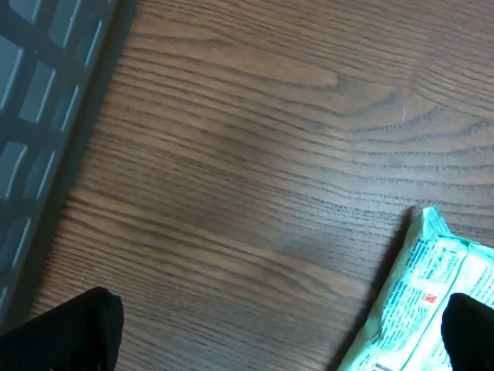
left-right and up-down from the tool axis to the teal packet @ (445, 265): 9.1cm right / 4.6cm down
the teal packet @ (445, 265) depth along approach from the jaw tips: 7.6cm
